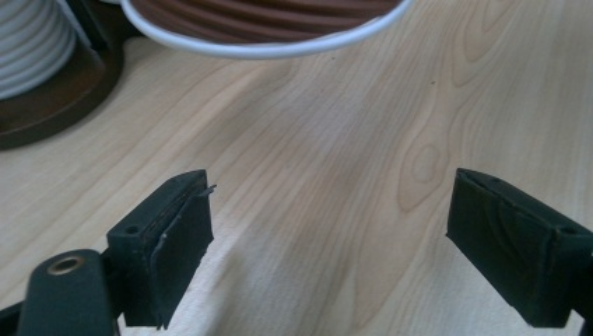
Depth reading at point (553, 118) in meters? 0.182 metres.
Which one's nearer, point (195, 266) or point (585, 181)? Point (195, 266).
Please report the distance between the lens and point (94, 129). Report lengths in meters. 0.152 metres.
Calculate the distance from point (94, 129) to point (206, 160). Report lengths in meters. 0.060 metres.
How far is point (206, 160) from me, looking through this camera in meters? 0.149 metres.
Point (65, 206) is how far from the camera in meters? 0.132 metres.
